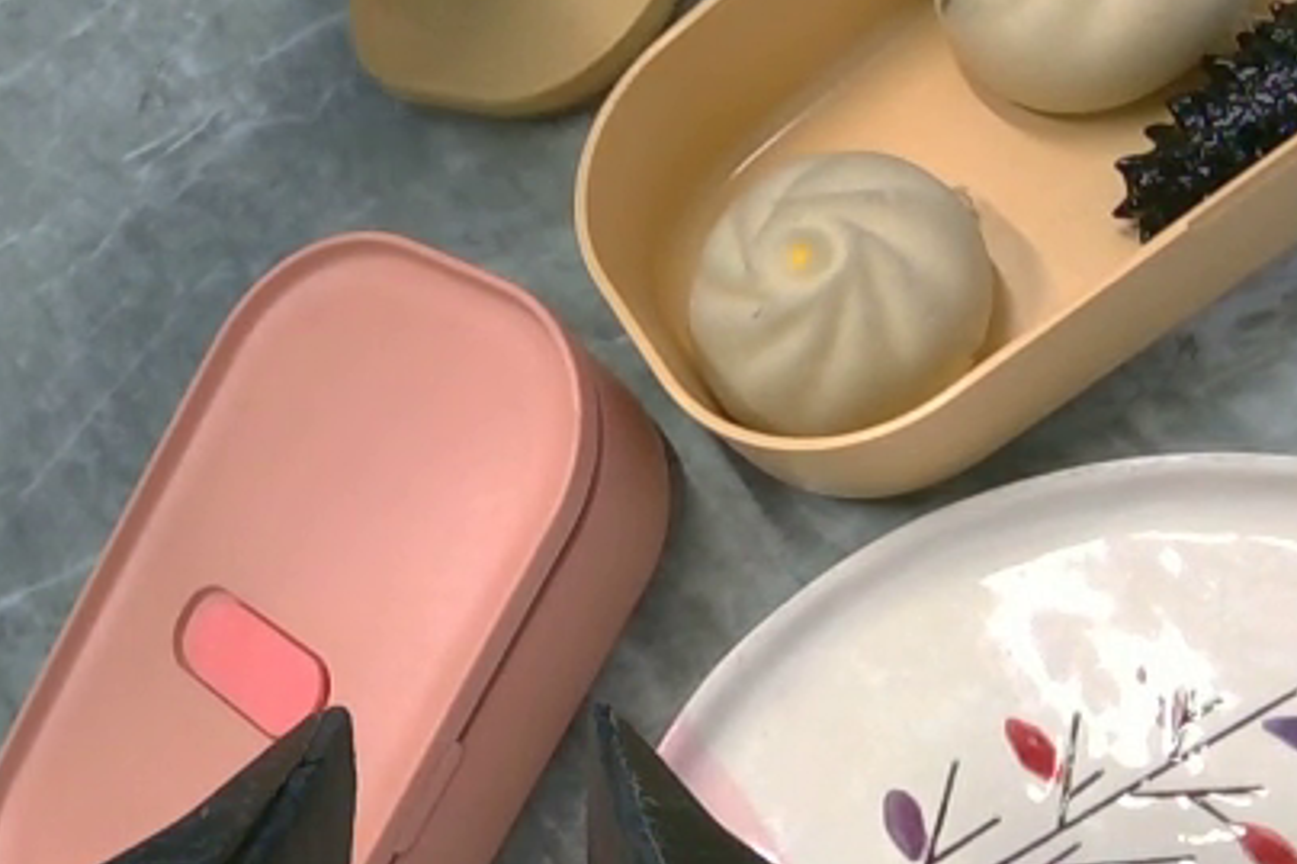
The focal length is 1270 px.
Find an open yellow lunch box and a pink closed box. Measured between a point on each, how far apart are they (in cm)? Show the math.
Open yellow lunch box: at (653, 232), depth ≈ 27.2 cm
Pink closed box: at (357, 528), depth ≈ 25.9 cm
Offset in the image plane ≈ 8.9 cm
Depth offset = 27.2 - 25.9 = 1.3 cm
Total distance = √(offset in the image plane² + depth offset²) = √(8.9² + 1.3²) = 9.0 cm
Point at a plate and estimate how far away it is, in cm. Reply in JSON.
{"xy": [1128, 688], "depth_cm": 22.0}
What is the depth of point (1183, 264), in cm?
20.5
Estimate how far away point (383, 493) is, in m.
0.257
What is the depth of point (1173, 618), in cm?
21.8
